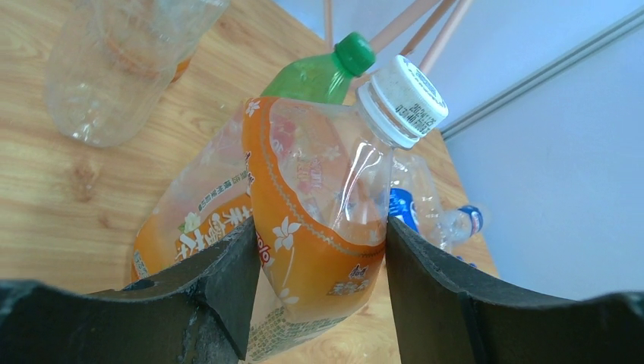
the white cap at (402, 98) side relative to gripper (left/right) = right
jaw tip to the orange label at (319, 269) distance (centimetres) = 3.4
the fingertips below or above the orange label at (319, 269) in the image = above
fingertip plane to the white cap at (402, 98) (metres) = 0.008
